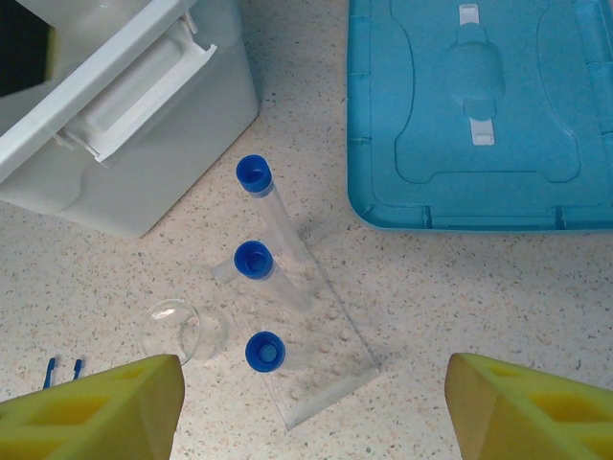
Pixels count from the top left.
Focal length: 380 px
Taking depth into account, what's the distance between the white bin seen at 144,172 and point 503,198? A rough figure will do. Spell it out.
Thirty centimetres
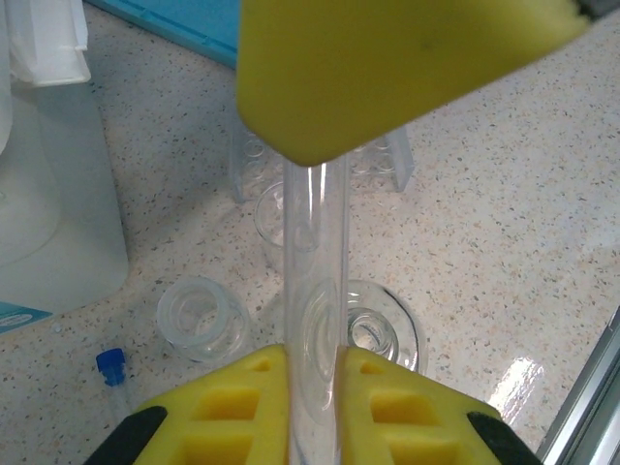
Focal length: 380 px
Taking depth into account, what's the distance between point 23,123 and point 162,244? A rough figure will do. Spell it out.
Fourteen centimetres
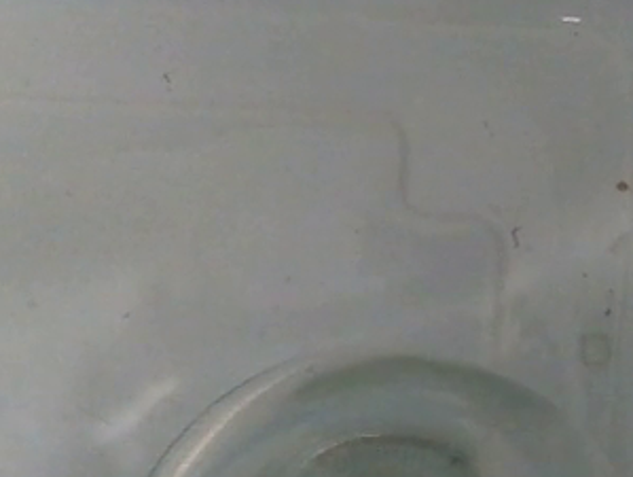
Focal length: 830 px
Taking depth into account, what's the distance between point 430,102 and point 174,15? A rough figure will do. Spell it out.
Five centimetres
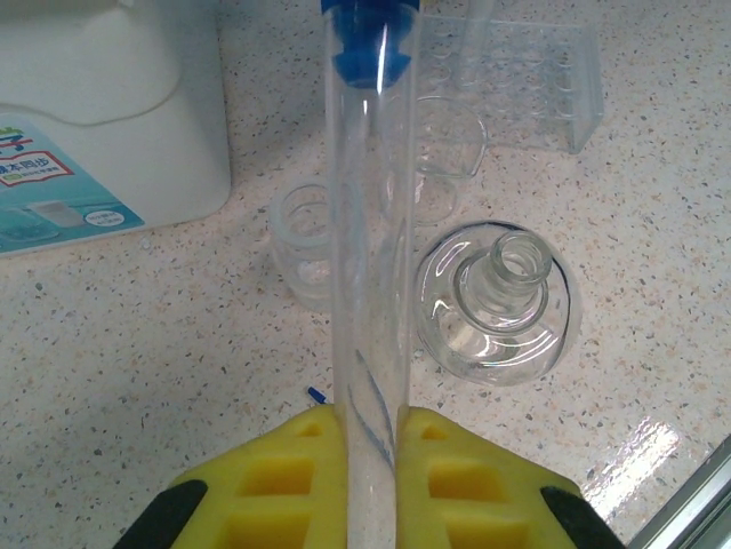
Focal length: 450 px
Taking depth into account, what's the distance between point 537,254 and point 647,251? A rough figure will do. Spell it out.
Fourteen centimetres
